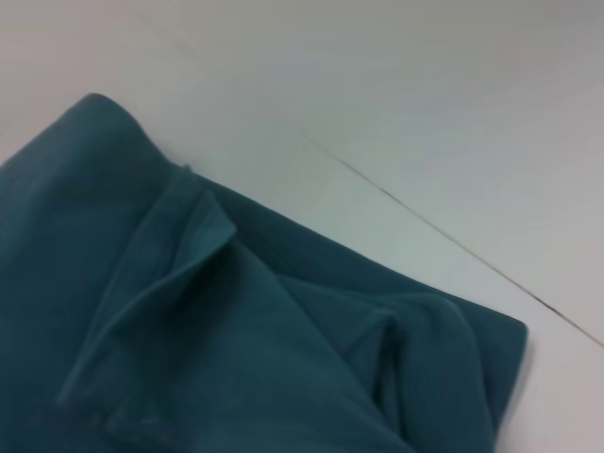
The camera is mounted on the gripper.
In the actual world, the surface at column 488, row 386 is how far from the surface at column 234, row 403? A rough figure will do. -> 12 centimetres
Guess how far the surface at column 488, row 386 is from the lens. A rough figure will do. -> 28 centimetres
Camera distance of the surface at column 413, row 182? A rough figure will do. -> 36 centimetres
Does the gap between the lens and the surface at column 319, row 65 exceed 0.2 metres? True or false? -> true
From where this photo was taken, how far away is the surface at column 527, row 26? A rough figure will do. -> 53 centimetres
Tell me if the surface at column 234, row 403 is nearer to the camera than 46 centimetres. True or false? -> true
